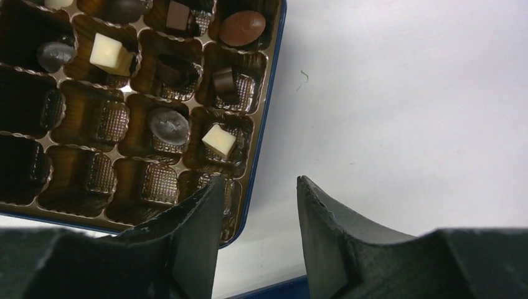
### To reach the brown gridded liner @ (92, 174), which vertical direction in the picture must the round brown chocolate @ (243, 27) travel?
down

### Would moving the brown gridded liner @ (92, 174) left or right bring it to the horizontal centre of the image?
right

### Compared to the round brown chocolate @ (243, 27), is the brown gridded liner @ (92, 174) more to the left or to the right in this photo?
left

